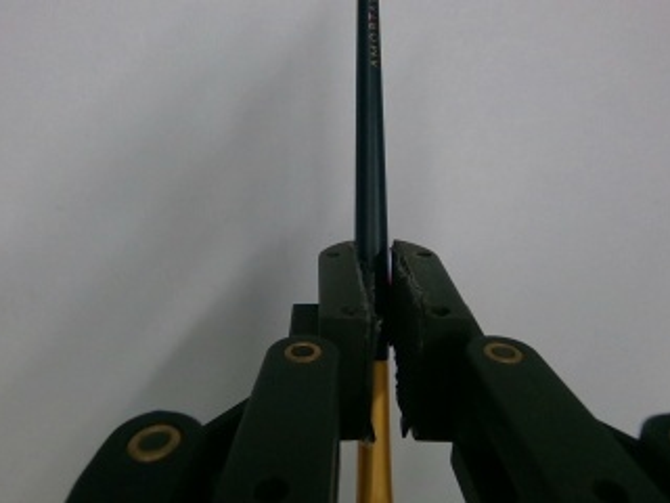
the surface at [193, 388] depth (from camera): 14 cm
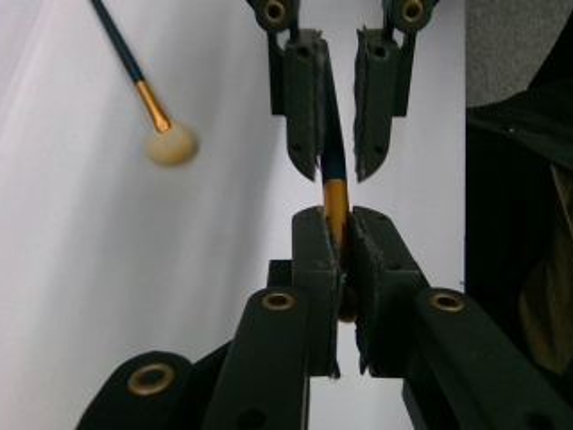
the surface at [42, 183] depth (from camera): 22 cm
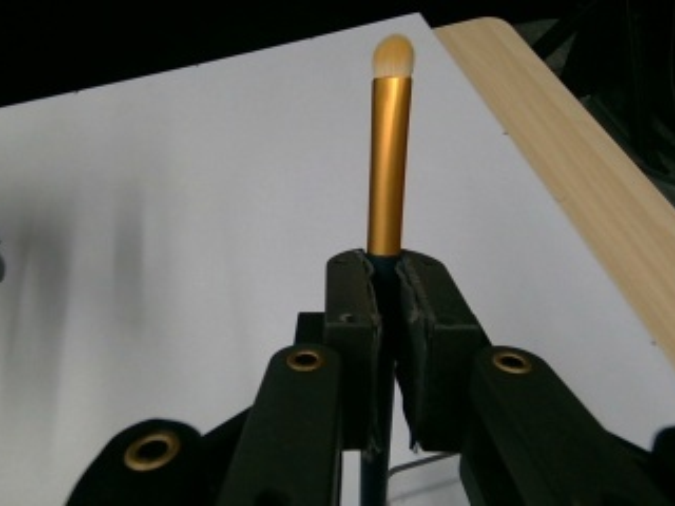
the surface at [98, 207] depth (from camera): 38 cm
